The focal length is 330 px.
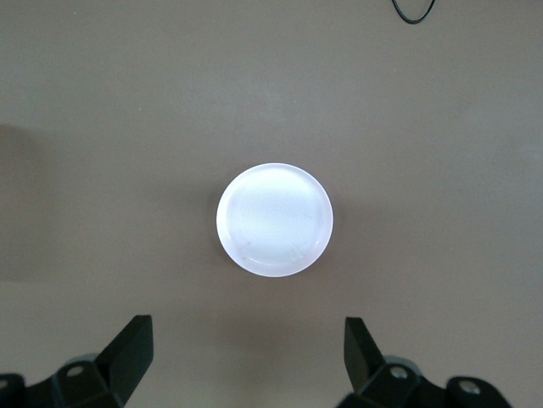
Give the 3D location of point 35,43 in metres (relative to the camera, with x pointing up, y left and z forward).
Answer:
(0.243, 0.358, 0.489)

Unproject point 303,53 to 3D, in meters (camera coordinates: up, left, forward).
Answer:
(0.229, -0.045, 0.495)

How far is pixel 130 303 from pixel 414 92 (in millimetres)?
581

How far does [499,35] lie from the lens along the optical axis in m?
0.493

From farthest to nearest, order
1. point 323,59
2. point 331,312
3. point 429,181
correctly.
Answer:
point 331,312, point 429,181, point 323,59

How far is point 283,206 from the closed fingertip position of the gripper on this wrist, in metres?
0.367

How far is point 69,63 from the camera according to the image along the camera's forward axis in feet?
1.622

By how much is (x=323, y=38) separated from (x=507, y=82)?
295mm

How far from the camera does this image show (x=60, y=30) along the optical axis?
0.486 metres

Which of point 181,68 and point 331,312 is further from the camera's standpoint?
point 331,312

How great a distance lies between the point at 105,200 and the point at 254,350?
1.179 feet

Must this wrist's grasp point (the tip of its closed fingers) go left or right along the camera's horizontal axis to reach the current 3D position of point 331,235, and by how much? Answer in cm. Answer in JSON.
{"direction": "right", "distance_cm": 10.6}

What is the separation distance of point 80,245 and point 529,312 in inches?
30.60

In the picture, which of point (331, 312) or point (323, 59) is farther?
point (331, 312)

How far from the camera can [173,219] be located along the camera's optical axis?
537 millimetres

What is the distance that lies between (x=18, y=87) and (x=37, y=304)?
356mm

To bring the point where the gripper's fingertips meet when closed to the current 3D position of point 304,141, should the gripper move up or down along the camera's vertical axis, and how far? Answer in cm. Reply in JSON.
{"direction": "up", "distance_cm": 16.0}

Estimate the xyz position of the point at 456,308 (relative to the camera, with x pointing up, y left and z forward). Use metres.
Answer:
(-0.178, -0.318, 0.566)

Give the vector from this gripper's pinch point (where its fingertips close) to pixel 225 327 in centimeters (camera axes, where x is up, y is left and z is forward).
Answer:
(-15.2, 7.3, 40.5)

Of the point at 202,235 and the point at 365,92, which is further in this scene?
the point at 202,235

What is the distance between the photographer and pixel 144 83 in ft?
1.641

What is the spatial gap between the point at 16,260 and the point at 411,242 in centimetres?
66.3

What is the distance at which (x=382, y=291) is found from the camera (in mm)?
560

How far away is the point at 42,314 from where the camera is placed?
0.562 meters

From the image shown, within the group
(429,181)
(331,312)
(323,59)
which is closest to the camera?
(323,59)

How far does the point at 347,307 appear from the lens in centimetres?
56.4

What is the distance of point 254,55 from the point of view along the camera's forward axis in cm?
49.5
